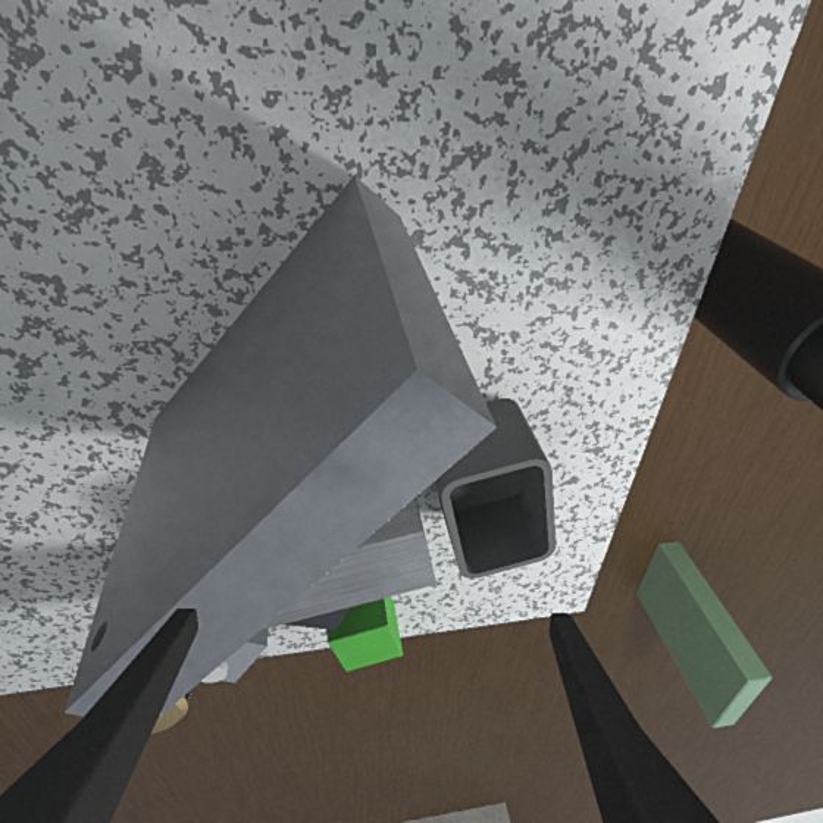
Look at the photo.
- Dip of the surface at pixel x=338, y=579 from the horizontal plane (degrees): 0
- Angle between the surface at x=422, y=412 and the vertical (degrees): 90
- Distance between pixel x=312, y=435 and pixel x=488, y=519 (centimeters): 31.6
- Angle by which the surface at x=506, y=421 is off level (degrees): 90
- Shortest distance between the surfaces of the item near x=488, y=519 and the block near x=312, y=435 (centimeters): 12.0
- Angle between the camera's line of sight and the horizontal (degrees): 51
